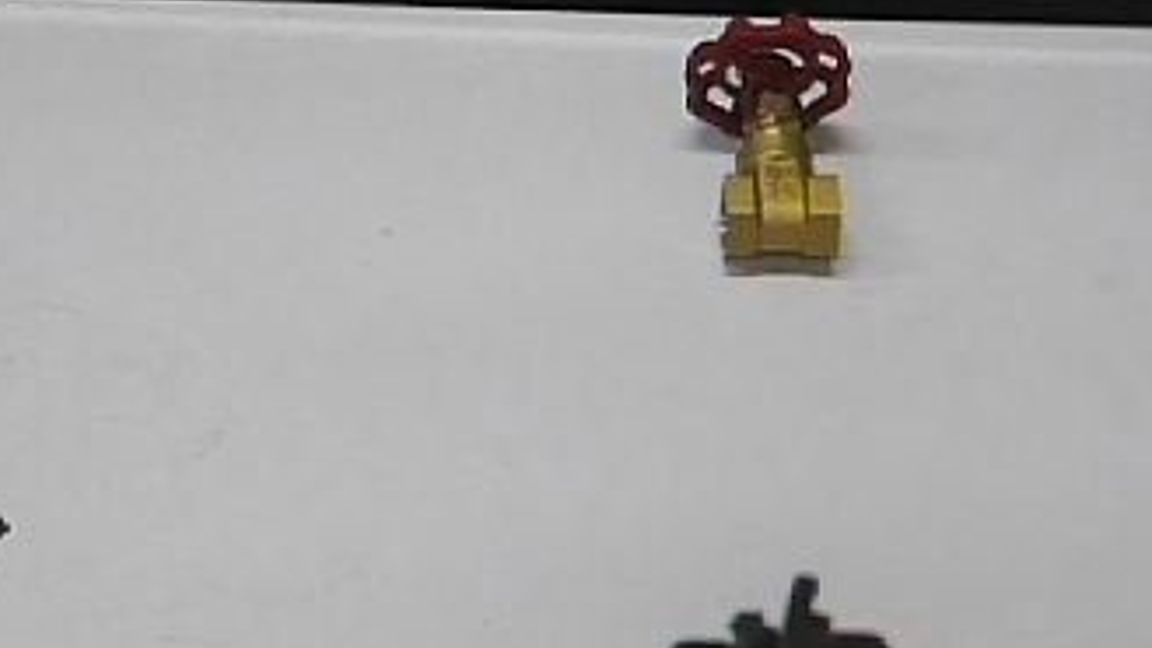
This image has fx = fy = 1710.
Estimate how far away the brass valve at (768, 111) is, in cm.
53.0
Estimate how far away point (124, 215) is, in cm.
50.0
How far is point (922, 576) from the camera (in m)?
0.427
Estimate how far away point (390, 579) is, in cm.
41.4
